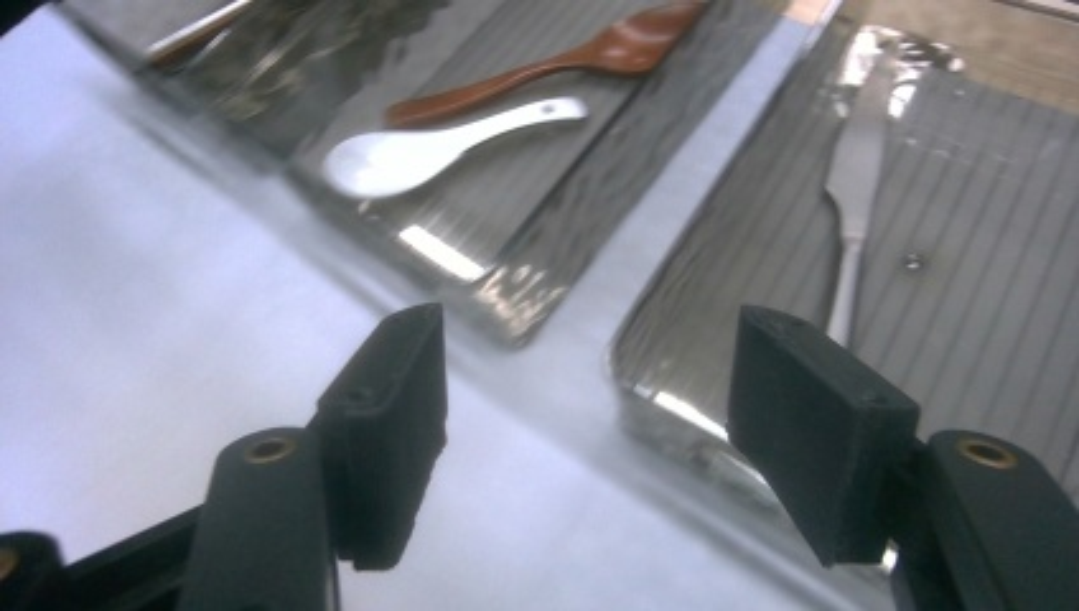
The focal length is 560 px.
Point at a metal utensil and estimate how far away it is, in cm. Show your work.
Location: (863, 136)
Endpoints: (825, 188), (875, 197)
Size in the image = √((875 - 825)² + (197 - 188)²) = 51 px
Physical size ≈ 2.2 cm
Depth = focal length · physical size / size in the image = 560 · 2.2 / 51 = 24.2 cm
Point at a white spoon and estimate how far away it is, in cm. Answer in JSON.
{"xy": [380, 164], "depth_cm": 28.0}
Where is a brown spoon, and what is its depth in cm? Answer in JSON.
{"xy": [627, 49], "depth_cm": 28.7}
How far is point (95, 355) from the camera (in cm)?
28.5
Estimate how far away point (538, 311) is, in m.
0.240
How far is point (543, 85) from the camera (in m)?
0.306
